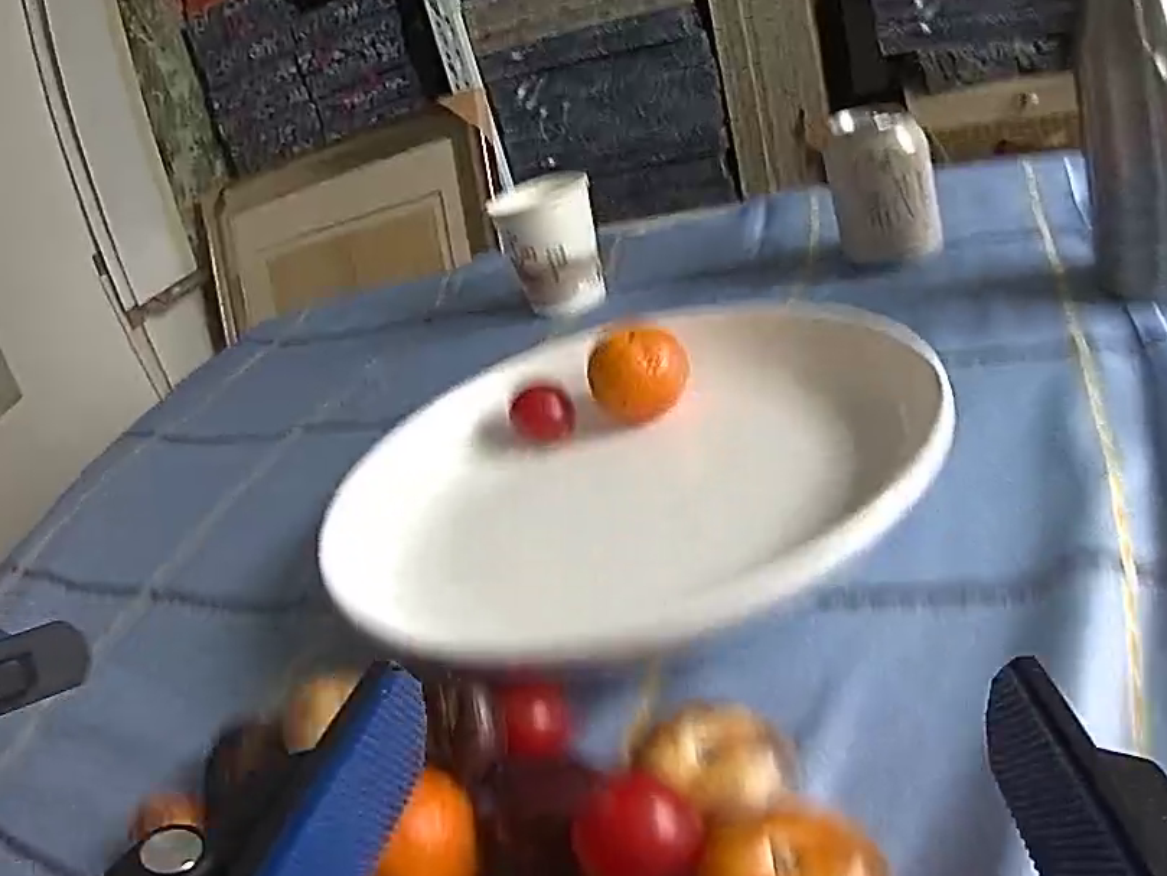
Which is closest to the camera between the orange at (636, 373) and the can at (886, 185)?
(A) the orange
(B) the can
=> A
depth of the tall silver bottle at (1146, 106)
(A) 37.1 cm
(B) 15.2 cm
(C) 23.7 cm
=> A
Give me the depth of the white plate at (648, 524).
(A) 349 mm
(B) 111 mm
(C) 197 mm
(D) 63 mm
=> A
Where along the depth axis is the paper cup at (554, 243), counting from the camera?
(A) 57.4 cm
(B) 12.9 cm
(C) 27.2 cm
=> A
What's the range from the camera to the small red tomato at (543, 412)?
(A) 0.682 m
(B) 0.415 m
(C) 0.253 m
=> B
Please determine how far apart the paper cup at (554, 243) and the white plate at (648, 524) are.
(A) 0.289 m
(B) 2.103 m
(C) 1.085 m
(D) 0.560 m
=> A
